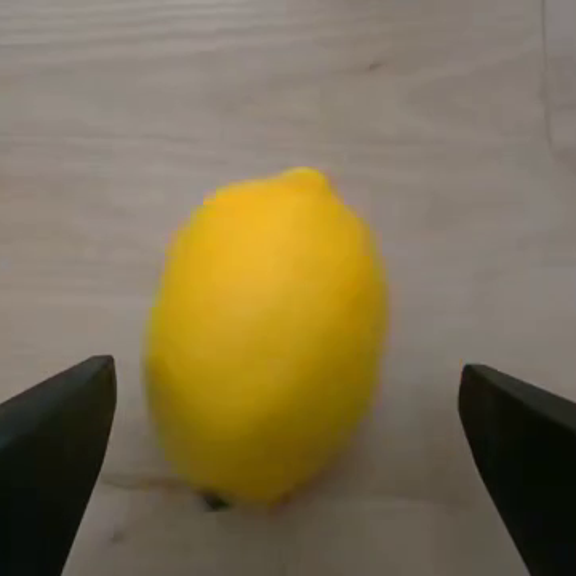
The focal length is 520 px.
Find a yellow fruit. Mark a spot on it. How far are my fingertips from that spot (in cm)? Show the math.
Where the fingertips would meet: pixel (295, 379), depth ≈ 10.9 cm
Yellow fruit: pixel (268, 322), depth ≈ 9.3 cm
Forward = object depth - fingertip depth = 9.3 - 10.9 = -1.6 cm
Right of the fingertips ≈ -0.6 cm
Down from the fingertips ≈ -1.3 cm
Distance = √(forward² + right² + down²) = √((-1.6)² + (-0.6)² + (-1.3)²) = 2.1 cm
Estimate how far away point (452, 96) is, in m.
0.14
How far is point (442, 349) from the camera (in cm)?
13.1
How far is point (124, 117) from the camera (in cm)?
15.2
